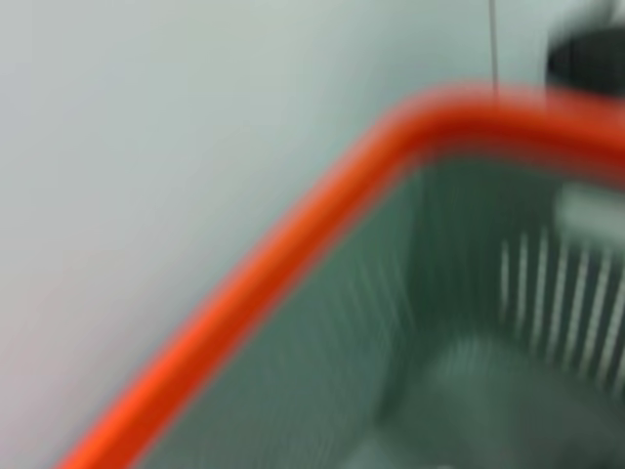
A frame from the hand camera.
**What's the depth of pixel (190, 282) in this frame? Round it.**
~30 centimeters.

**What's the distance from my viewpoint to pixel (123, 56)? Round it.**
~23 centimeters.

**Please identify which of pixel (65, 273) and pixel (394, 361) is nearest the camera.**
Pixel (65, 273).

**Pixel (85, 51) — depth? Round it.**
~22 centimeters.

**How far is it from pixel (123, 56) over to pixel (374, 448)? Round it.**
~29 centimeters.

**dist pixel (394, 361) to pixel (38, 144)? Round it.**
~24 centimeters.

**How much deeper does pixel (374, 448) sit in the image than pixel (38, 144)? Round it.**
~17 centimeters.

